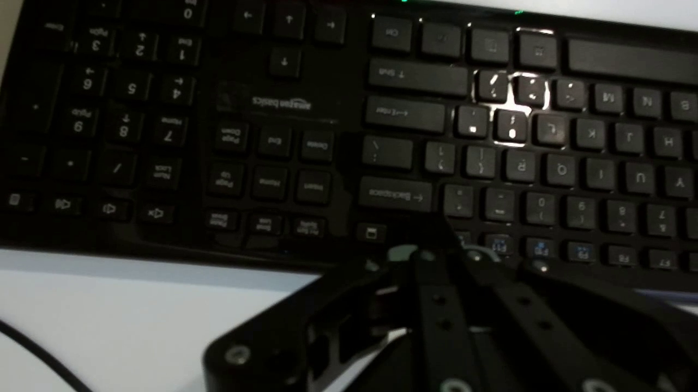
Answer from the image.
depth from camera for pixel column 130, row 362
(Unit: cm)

18.6 cm

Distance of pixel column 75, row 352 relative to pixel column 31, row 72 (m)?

0.127 m

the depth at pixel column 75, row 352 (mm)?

185 mm

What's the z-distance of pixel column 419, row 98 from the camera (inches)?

7.4 in

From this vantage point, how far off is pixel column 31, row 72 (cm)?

17.5 cm

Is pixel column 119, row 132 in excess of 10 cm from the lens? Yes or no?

yes

